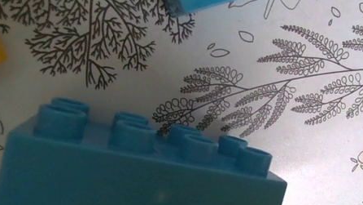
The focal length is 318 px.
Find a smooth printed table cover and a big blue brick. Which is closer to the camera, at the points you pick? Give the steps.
Smooth printed table cover: at (330, 84), depth ≈ 11.7 cm
Big blue brick: at (135, 182), depth ≈ 6.8 cm
Depths: 6.8 < 11.7
Closer to the camera: big blue brick
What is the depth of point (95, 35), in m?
0.088
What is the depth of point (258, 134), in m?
0.112
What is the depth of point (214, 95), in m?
0.103
